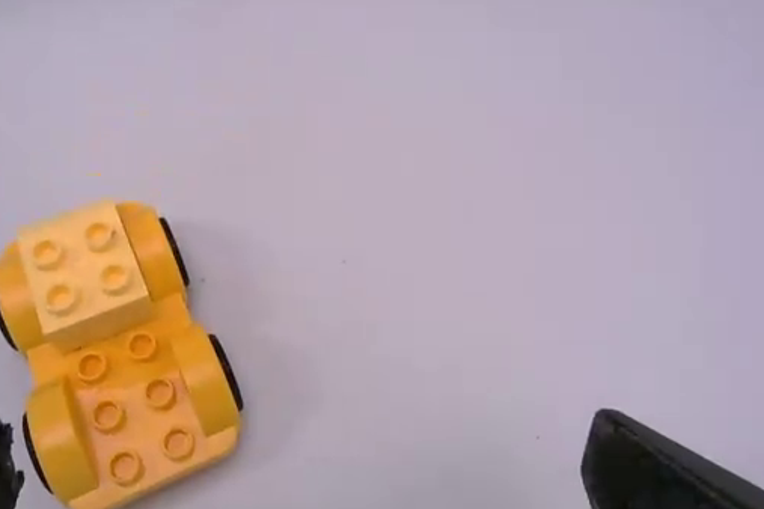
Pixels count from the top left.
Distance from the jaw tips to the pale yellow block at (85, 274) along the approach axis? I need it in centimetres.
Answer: 8.3 cm.
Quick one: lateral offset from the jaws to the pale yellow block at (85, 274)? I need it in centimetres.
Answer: Left by 6.4 cm.
